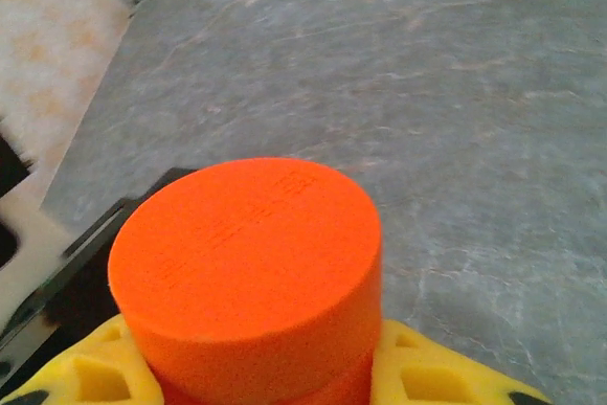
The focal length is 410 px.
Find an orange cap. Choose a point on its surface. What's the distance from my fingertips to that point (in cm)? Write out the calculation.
Where the fingertips would meet: pixel (277, 346), depth ≈ 9.3 cm
Orange cap: pixel (245, 271), depth ≈ 6.7 cm
Ahead = object depth - fingertip depth = 6.7 - 9.3 = -2.6 cm
Right of the fingertips ≈ -0.5 cm
Down from the fingertips ≈ -2.2 cm
Distance = √(ahead² + right² + down²) = √((-2.6)² + (-0.5)² + (-2.2)²) = 3.4 cm
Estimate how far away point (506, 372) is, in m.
0.285
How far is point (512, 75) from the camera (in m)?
0.349
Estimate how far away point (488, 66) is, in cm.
36.2
